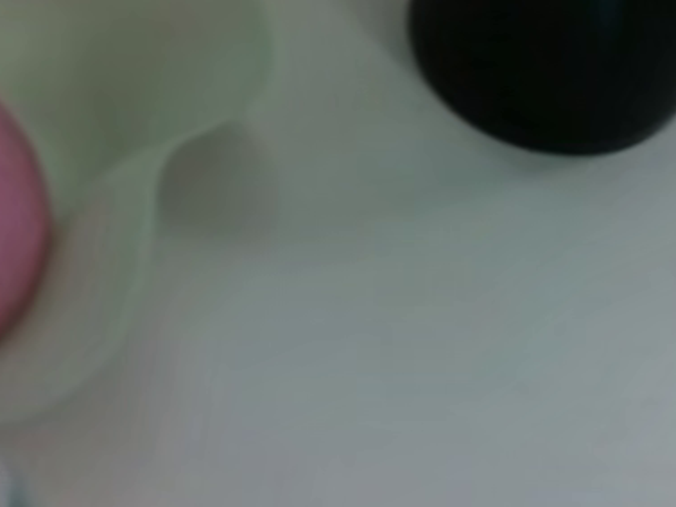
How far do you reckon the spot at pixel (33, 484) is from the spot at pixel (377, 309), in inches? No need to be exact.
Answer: approx. 3in
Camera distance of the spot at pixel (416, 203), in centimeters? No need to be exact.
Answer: approx. 26cm
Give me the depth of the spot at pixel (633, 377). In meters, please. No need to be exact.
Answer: approx. 0.25m
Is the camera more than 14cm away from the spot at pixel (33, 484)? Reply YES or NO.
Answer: YES
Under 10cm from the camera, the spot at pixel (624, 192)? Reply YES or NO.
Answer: NO
